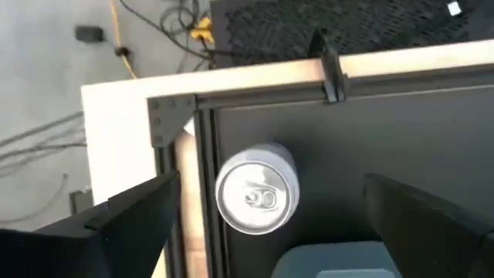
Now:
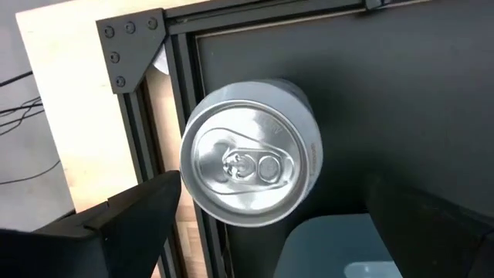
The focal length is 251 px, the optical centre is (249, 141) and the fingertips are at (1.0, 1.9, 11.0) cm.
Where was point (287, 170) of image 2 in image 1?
[279, 200]
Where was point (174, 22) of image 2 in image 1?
[202, 101]
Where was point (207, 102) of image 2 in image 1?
[234, 161]
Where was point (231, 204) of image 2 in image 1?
[244, 220]
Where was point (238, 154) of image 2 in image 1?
[251, 190]
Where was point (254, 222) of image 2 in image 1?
[256, 231]
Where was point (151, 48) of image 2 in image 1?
[184, 117]
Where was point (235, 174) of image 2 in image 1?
[248, 202]
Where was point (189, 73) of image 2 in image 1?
[210, 136]
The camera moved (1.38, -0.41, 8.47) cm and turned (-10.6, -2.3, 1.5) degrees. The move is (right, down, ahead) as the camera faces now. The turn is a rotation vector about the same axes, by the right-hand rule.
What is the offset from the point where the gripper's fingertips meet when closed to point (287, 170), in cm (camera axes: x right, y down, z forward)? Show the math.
Same point in image 1: (279, 200)
Lens distortion: small
Corrected for the turn = (279, 200) rotated by (10.6, 2.3, -1.5) degrees = (289, 152)
Parallax in y = 152 − 170 = -18 px
Pixels from centre = 152 − 141 = 11 px
Depth = (focal length × move down − pixels from centre × move ahead) ÷ parallax = (251 × (-0.41) − 11 × 8.47) ÷ (-18) = (-102.91 − 93.17) ÷ (-18) = -196.08 ÷ (-18) = 10.9 cm
Right of the camera = (x − centre x) × depth ÷ focal length = (287 − 249) × 10.9 ÷ 251 = 1.7 cm
Down from the camera = (y − centre y) × depth ÷ focal length = (170 − 141) × 10.9 ÷ 251 = 1.3 cm
From the fingertips = (right, down, depth) − fingertips = (1.7, 1.3, 10.9) − (1.0, 1.9, 11.0) = (0.7, -0.6, -0.1) cm
Would the fingertips close on that exact spot? yes
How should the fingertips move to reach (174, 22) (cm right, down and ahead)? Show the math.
Same point in image 1: (202, 101)
Lens distortion: small
Corrected for the turn = (202, 101) rotated by (10.6, 2.3, -1.5) degrees = (209, 53)
Parallax in x = 209 − 174 = 35 px
Pixels from centre = 209 − 249 = -40 px
Depth = (focal length × move right − pixels from centre × move ahead) ÷ parallax = (251 × 1.38 − (-40) × 8.47) ÷ 35 = (346.38 − (-338.8)) ÷ 35 = 685.18 ÷ 35 = 19.6 cm
Right of the camera ≈ -6.0 cm
Down from the camera ≈ -9.4 cm
From the fingertips = (right, down, depth) − fingertips = (-6.0, -9.4, 19.6) − (1.0, 1.9, 11.0) = (-7.0, -11.3, 8.6) cm
Would the fingertips close on that exact spot? no
